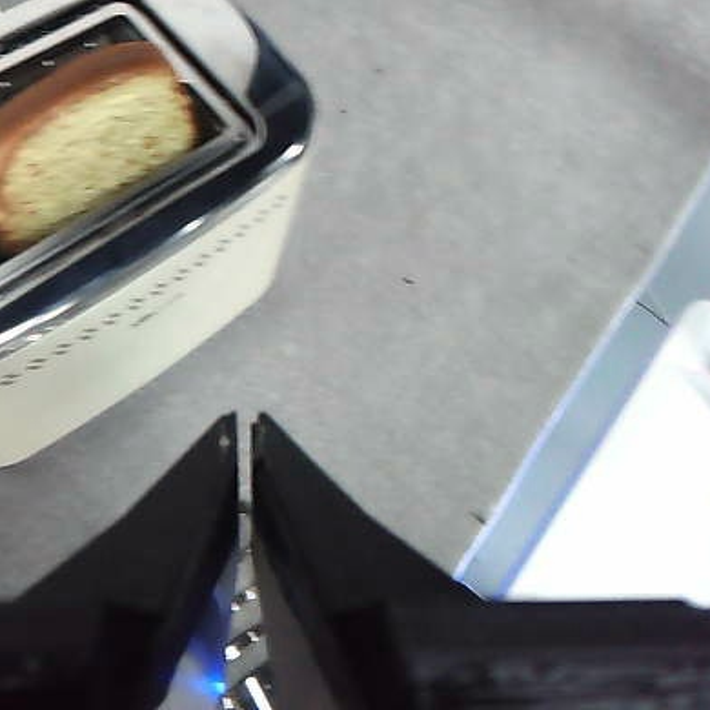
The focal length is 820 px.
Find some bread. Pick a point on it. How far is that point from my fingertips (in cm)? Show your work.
Where the fingertips would meet: pixel (244, 440), depth ≈ 13.3 cm
Bread: pixel (91, 128), depth ≈ 34.2 cm
Forward = object depth - fingertip depth = 34.2 - 13.3 = 20.9 cm
Right of the fingertips ≈ -6.3 cm
Down from the fingertips ≈ -8.7 cm
Total distance = √(forward² + right² + down²) = √(20.9² + (-6.3)² + (-8.7)²) = 23.5 cm
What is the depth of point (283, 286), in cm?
56.5
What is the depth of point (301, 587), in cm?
8.3
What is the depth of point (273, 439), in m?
0.12
